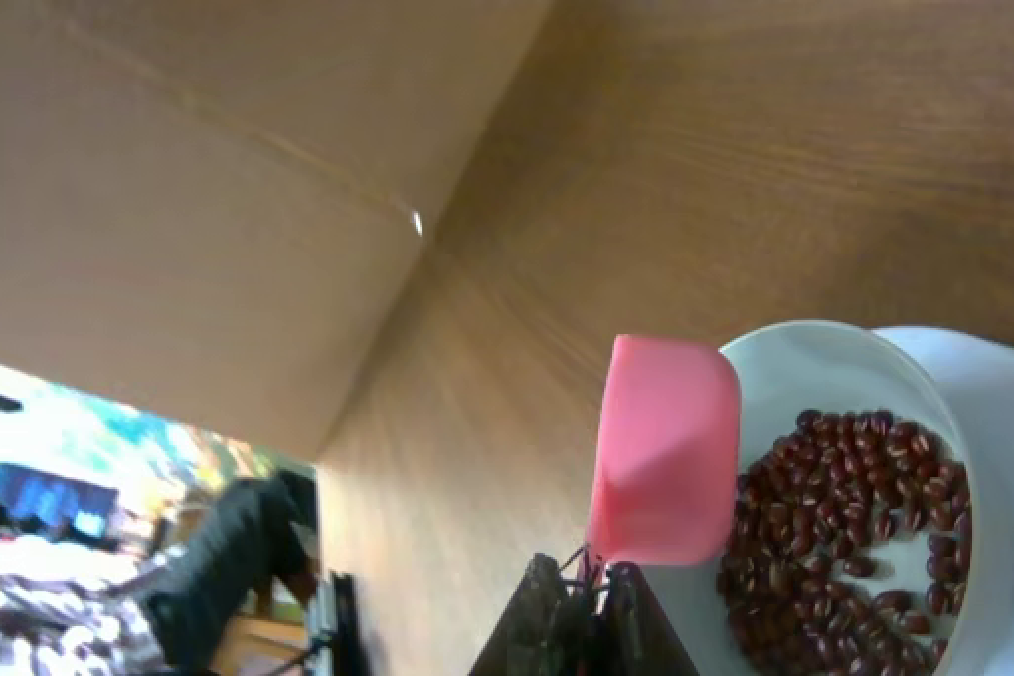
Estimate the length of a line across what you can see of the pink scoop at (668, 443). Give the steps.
Physical size ≈ 3.6 cm
Opposite edges: (654, 563), (681, 342)
Size in pixels = √((681 − 654)² + (563 − 342)²) = 223 px
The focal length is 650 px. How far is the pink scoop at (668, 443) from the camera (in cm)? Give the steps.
Depth = focal length × physical size / size in pixels = 650 × 3.6 / 223 = 10.5 cm
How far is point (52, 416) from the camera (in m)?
2.275
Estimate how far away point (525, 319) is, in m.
0.554
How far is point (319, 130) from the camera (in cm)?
82.6
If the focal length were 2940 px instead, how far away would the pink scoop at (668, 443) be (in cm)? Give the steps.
Depth = focal length × physical size / size in pixels = 2940 × 3.6 / 223 = 47.5 cm
